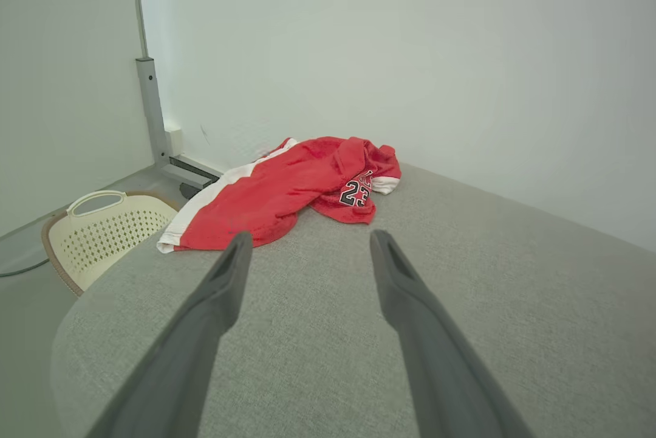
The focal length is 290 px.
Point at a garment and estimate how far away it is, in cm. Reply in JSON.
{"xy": [290, 189], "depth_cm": 35.5}
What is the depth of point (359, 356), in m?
0.221
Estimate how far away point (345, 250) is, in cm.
30.1
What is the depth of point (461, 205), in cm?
39.3
